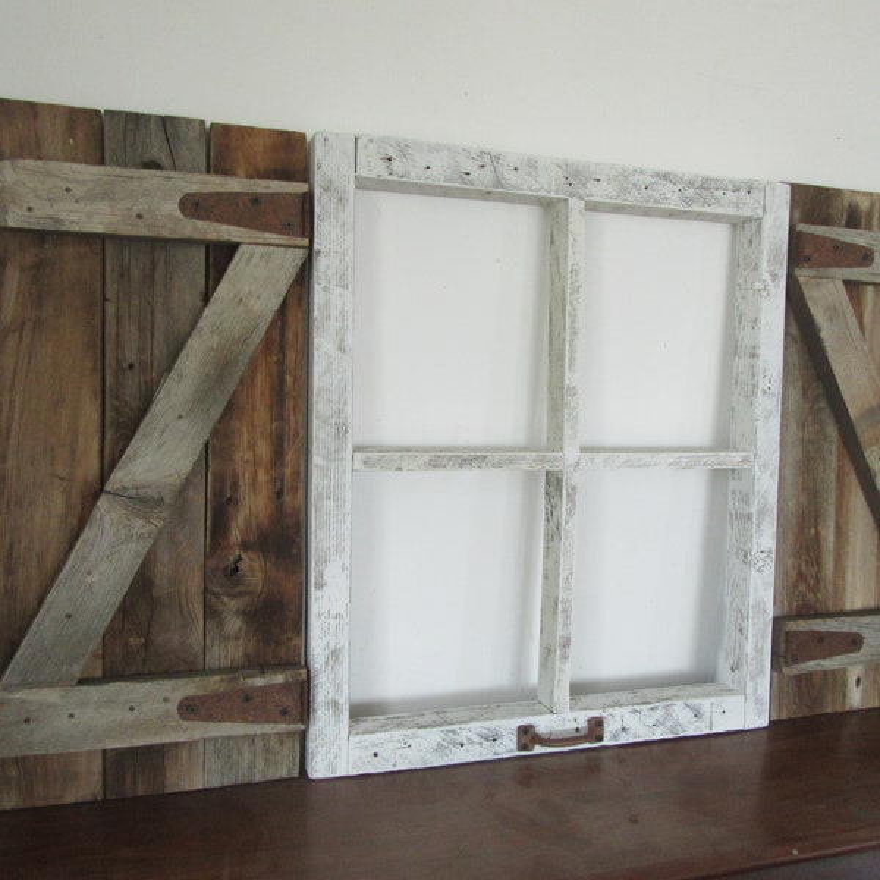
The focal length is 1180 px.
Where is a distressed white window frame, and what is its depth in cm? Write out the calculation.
Position in the image: (558, 459)
Opposite edges: (514, 754), (562, 160)
Size in pixels = √((562 - 514)² + (754 - 160)²) = 596 px
Real size ≈ 69.3 cm
Depth = focal length × real size / size in pixels = 1180 × 69.3 / 596 = 137.2 cm
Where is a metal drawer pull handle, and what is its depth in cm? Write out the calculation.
Position in the image: (559, 741)
Opposite edges: (517, 741), (603, 731)
Size in pixels = √((603 - 517)² + (741 - 731)²) = 87 px
Real size ≈ 10.1 cm
Depth = focal length × real size / size in pixels = 1180 × 10.1 / 87 = 137.0 cm
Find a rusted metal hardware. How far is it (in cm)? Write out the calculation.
Position in the image: (248, 706)
Opposite edges: (178, 709), (305, 701)
Size in pixels = √((305 - 178)² + (709 - 701)²) = 127 px
Real size ≈ 14.0 cm
Depth = focal length × real size / size in pixels = 1180 × 14.0 / 127 = 130.1 cm
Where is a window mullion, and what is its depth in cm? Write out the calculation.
Position in the image: (569, 455)
Opposite edges: (556, 710), (569, 200)
Size in pixels = √((569 - 556)² + (710 - 200)²) = 510 px
Real size ≈ 59.5 cm
Depth = focal length × real size / size in pixels = 1180 × 59.5 / 510 = 137.7 cm
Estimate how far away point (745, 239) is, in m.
1.455
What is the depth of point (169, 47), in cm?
128.0
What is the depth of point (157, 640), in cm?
128.6
